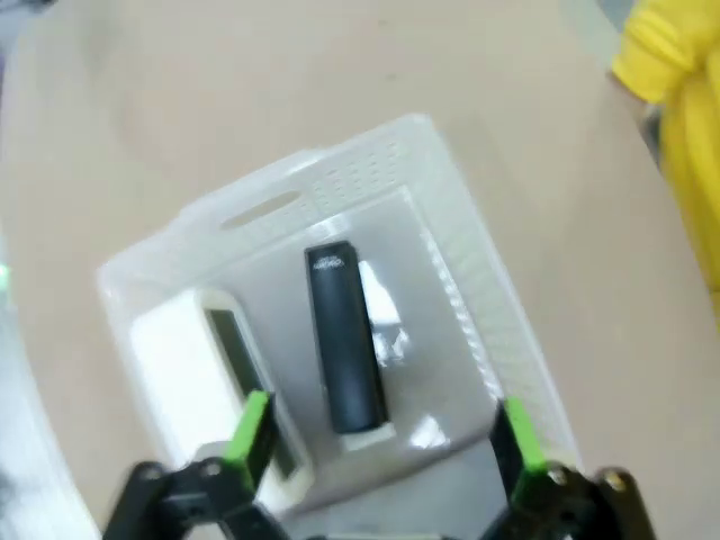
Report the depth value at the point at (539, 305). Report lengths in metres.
0.245 metres
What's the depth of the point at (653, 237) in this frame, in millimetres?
231 millimetres
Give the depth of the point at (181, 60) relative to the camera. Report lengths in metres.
0.327 metres
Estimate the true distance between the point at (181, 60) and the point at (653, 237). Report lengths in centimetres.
42.4 centimetres
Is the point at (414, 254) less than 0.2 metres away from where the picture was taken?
nope
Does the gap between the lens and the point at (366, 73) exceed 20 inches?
nope
